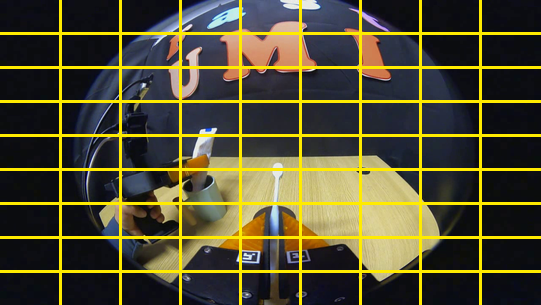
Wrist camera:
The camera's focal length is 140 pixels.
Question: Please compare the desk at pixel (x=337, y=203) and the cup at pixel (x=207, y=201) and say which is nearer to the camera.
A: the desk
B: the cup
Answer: B

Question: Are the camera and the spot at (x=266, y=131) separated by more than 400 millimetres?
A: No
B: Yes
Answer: B

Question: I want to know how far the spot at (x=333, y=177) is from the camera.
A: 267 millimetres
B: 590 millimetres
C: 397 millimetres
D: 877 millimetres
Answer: C

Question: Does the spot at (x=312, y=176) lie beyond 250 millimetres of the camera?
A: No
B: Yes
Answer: B

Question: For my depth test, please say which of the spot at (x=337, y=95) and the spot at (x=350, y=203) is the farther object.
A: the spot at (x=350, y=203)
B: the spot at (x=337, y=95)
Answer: B

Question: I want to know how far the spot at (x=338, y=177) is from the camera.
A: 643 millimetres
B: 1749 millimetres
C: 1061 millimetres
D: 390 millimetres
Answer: D

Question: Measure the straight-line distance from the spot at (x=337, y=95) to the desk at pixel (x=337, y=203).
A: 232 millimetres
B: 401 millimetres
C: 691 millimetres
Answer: B

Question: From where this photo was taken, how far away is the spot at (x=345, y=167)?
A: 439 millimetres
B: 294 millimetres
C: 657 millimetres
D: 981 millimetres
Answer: A

